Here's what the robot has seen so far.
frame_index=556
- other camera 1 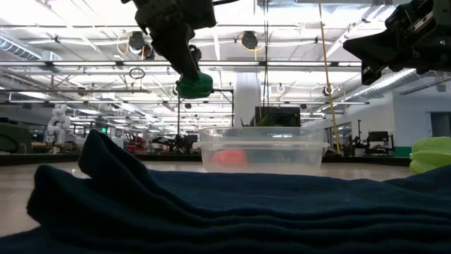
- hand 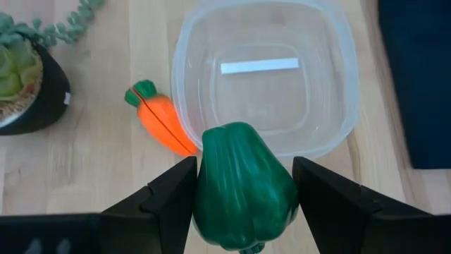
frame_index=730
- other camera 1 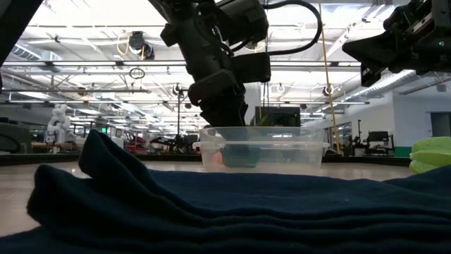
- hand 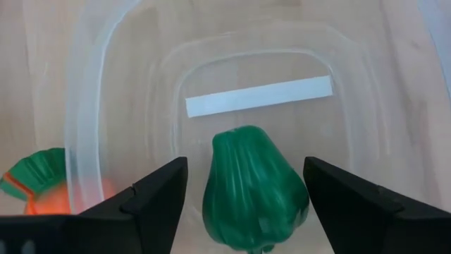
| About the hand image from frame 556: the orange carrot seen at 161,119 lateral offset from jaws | Left by 7.4 cm. |
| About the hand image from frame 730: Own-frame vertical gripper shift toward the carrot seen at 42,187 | Down. |
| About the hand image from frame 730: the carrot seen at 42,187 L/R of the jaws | Left. |
